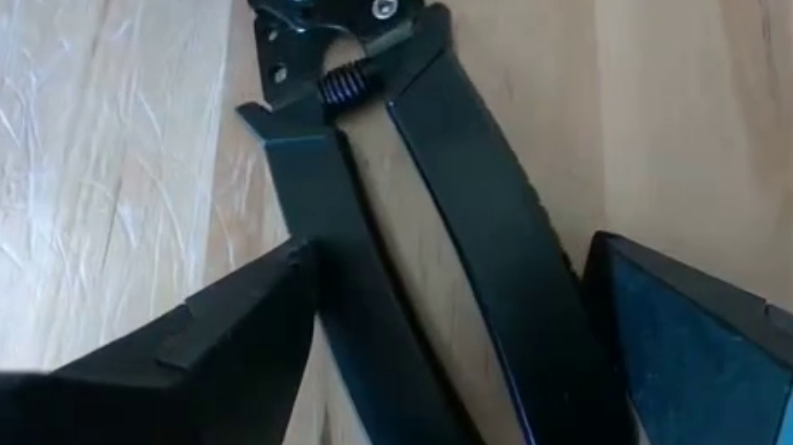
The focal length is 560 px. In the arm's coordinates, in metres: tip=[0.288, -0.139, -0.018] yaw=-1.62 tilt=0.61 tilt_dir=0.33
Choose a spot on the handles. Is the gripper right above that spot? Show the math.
Handles: at (444, 193)
Spot straight below the gripper: (465, 260)
Error right in the image ≈ -0.001 m
Error up in the image ≈ 0.011 m
Image right, in the arm's axes = (cos(yaw), sin(yaw)) = (cos(-1.62), sin(-1.62)) = (-0.049, -0.999)
Image up, in the arm's axes = (-sin(yaw), cos(yaw)) = (0.999, -0.049)
Move = error right · image right + error up · image up = -0.001 · (-0.049, -0.999) + 0.011 · (0.999, -0.049) = (0.011, 0.000) m
New position = tip + move = (0.288, -0.139) + (0.011, 0.000) = (0.299, -0.139) m
Distance to move = √(0.011² + 0.000²) = 0.011 m
Lined up (within 0.02 m)? 0.011 < 0.02, so yes
